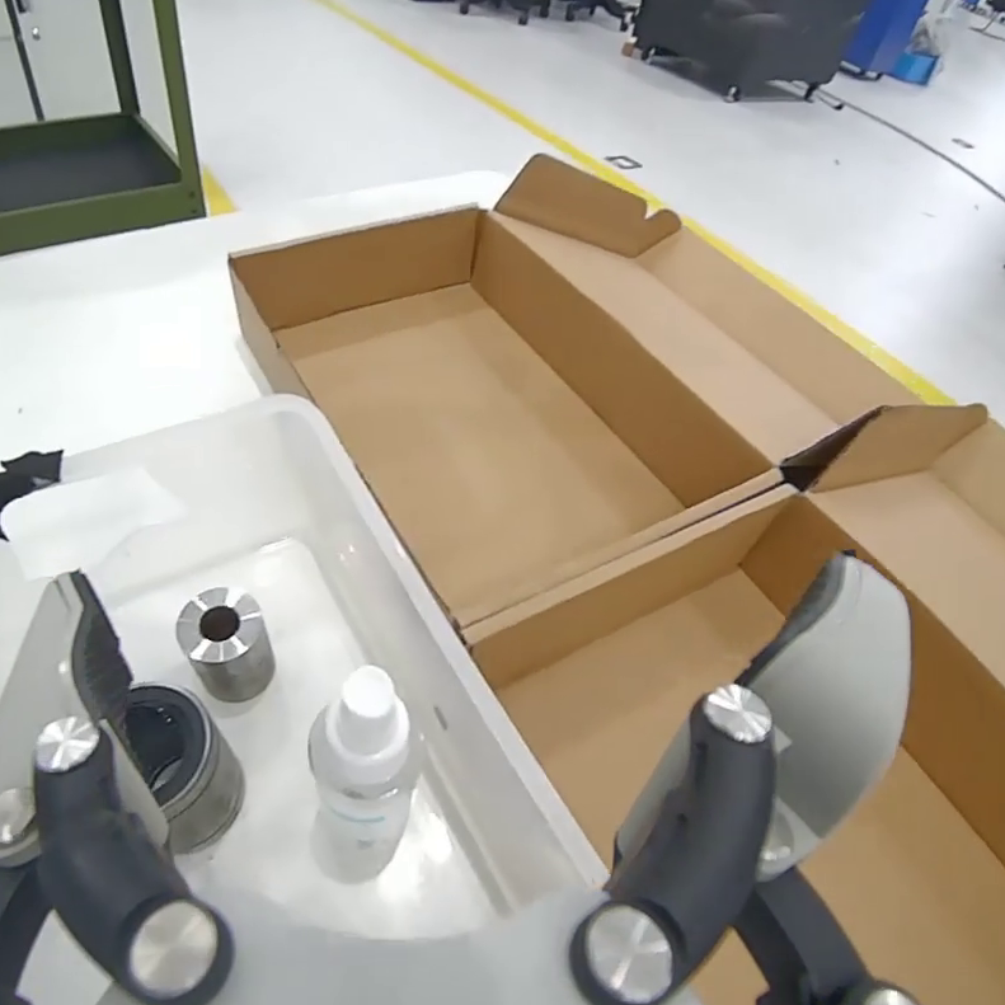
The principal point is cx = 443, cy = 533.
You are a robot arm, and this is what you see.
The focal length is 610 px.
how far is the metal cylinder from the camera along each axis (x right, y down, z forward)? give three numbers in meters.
[-0.085, 0.046, 0.270]

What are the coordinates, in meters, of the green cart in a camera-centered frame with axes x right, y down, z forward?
[-0.539, -0.463, 0.868]

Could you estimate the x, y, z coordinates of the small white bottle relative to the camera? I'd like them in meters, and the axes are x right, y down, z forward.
[-0.017, 0.068, 0.184]

